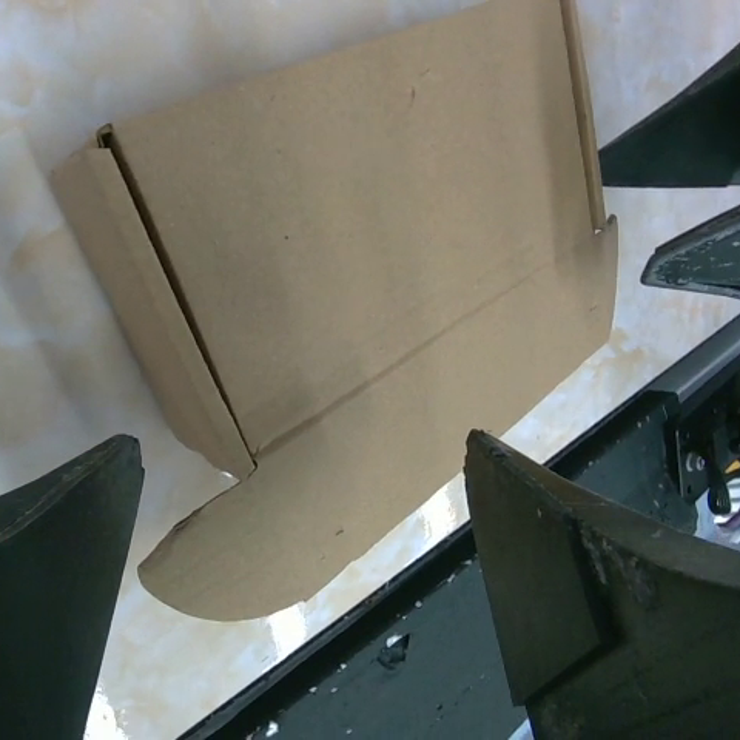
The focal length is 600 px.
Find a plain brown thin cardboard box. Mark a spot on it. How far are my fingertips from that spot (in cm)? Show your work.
Where the fingertips would meet: at (299, 448), depth ~ 14.9 cm
Plain brown thin cardboard box: at (352, 250), depth ~ 17.1 cm
Forward = object depth - fingertip depth = 17.1 - 14.9 = 2.2 cm
Right of the fingertips ~ 1.5 cm
Down from the fingertips ~ -5.3 cm
Distance = sqrt(forward**2 + right**2 + down**2) = sqrt(2.2**2 + 1.5**2 + (-5.3)**2) = 5.9 cm
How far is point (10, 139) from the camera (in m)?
0.165
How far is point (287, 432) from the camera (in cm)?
16.7
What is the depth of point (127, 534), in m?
0.137
